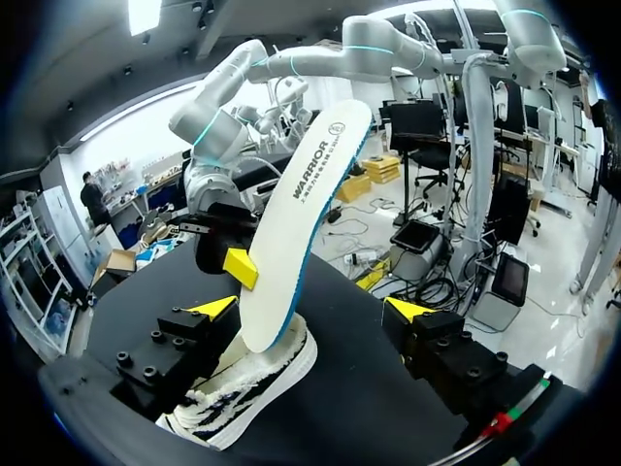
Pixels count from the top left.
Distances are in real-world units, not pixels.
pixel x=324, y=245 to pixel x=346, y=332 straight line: 148 cm
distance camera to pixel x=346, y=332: 24 cm
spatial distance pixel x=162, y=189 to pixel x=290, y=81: 350 cm
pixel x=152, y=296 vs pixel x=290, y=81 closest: pixel x=152, y=296
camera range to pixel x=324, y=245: 172 cm
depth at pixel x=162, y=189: 322 cm
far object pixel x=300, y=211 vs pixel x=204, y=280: pixel x=204, y=280
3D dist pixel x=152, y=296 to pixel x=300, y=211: 47 cm
